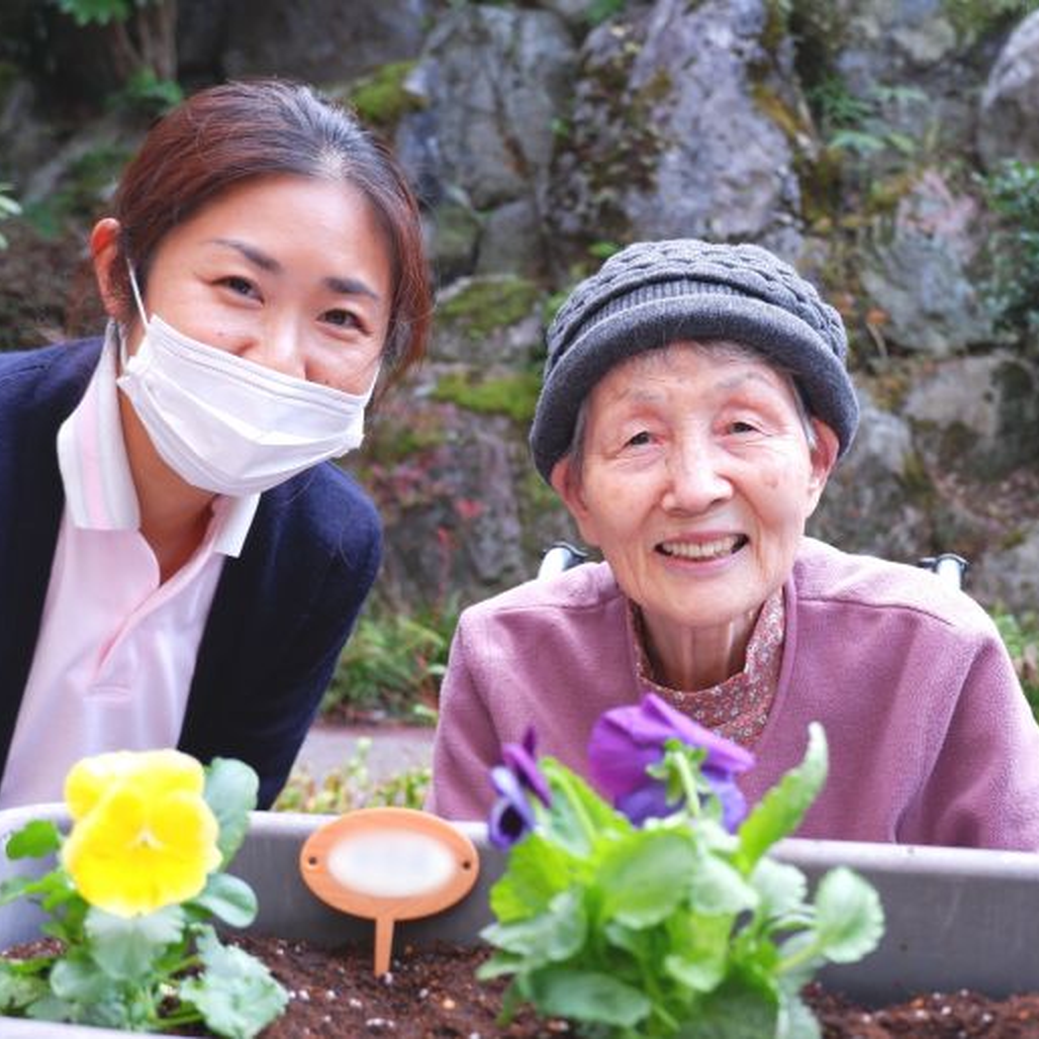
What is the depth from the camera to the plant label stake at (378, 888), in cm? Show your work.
Opposite edges: (299, 853), (479, 873)
Real size across the view ≈ 12.3 cm
Apparent size = √((479 − 299)² + (873 − 853)²) = 181 px
Focal length ≈ 1600 px
Distance from the camera = focal length × real size ÷ apparent size = 1600 × 12.3 ÷ 181 = 108.7 cm
